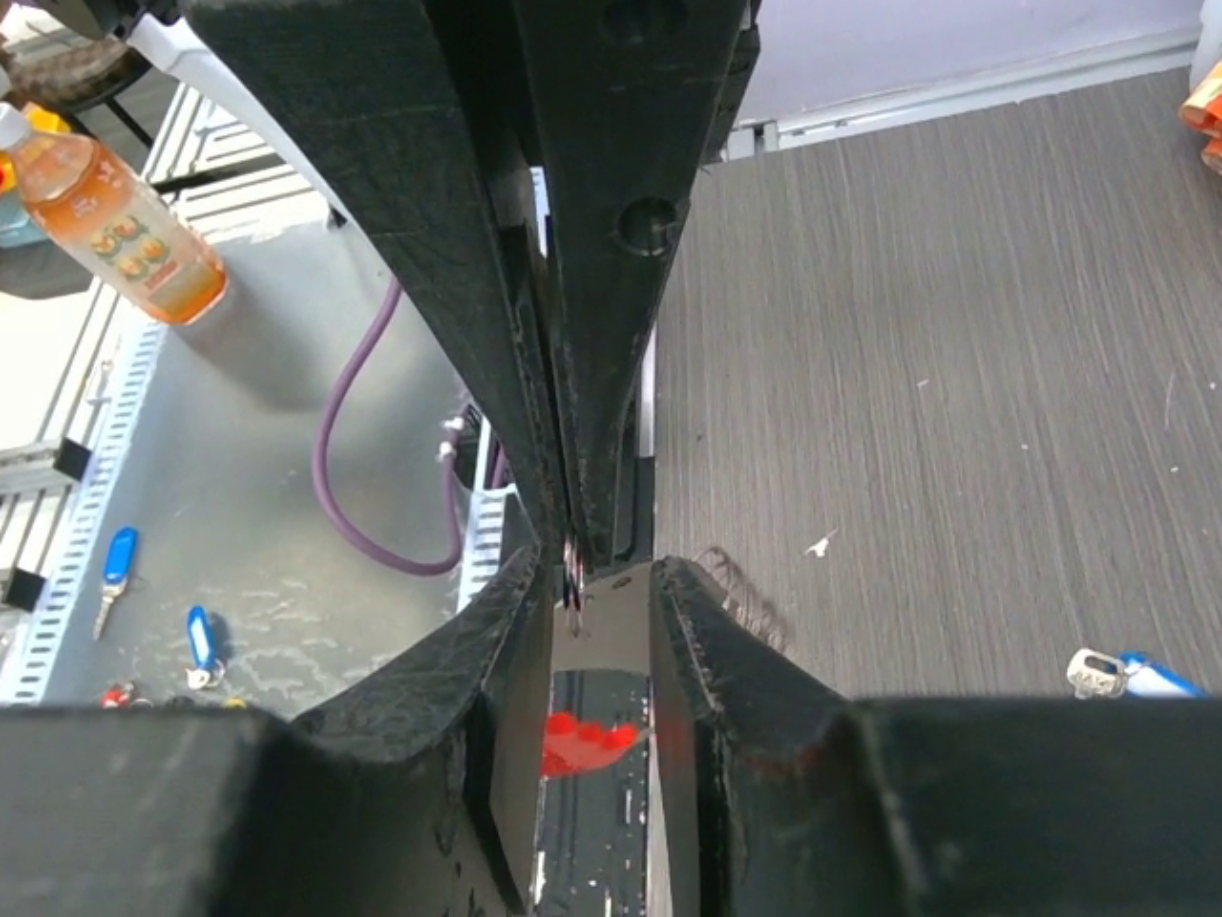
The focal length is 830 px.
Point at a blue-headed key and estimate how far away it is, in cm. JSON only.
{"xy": [121, 549], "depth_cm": 63.6}
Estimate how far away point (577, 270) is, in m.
0.11
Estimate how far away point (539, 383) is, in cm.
12.9
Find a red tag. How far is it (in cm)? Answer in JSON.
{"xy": [587, 746], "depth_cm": 46.4}
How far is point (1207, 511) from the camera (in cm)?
42.0
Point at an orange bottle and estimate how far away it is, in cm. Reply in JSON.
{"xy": [98, 211], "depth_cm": 62.8}
